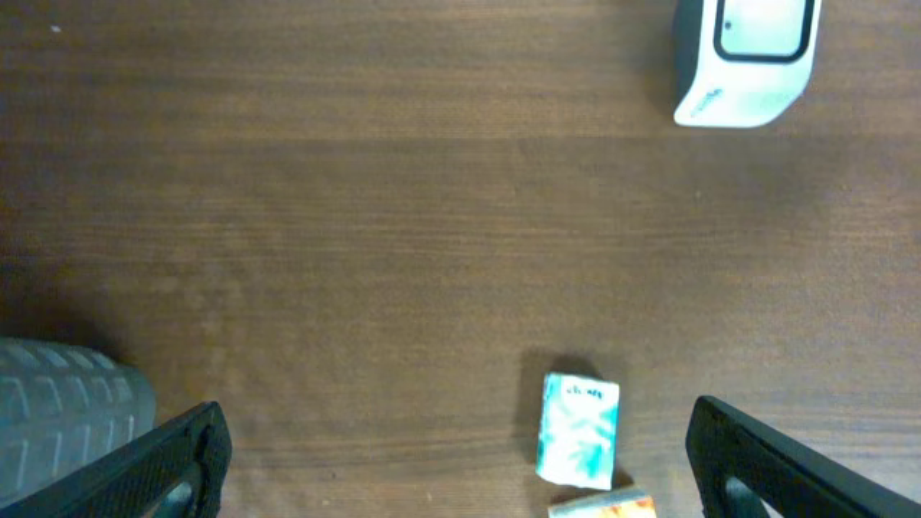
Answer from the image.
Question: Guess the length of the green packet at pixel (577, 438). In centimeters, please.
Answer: 7.7 cm.

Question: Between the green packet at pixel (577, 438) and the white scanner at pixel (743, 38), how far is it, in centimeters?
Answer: 32.8 cm.

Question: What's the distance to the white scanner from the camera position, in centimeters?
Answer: 35.5 cm.

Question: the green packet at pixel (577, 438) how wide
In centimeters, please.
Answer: 5.4 cm.

